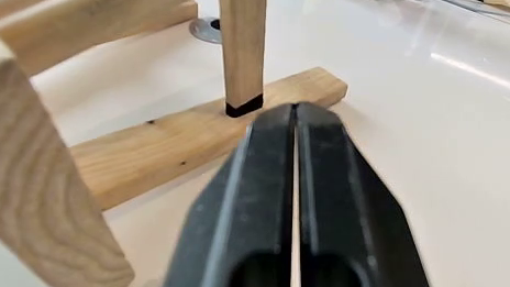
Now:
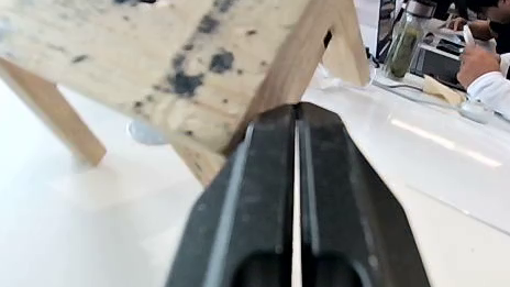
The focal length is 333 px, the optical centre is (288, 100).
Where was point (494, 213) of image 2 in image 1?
out of view
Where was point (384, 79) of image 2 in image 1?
out of view
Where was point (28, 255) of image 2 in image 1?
hidden
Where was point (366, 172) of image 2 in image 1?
on the gripper
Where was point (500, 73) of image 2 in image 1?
out of view
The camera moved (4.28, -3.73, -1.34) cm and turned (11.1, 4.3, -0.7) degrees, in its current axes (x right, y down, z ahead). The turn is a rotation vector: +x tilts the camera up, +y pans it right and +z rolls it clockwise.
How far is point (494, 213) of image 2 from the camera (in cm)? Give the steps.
Match in image 1: out of view, so can't triangulate
Depth by eye ≈ 40.0 cm
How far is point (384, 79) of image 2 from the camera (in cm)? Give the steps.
Match in image 1: out of view, so can't triangulate
Depth by eye ≈ 76.9 cm
